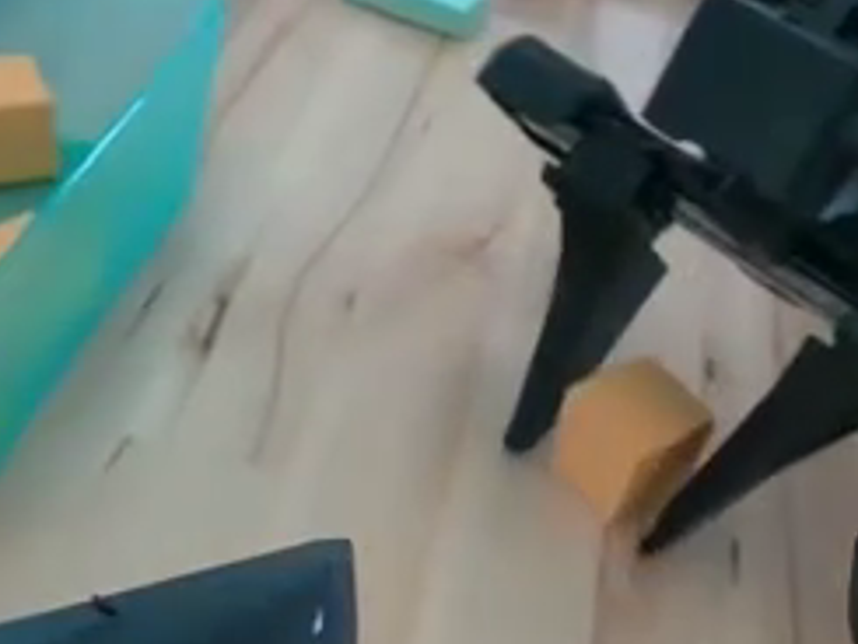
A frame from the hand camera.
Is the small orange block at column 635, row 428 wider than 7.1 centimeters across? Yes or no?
No.

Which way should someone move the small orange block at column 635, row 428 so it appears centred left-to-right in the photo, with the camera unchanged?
left

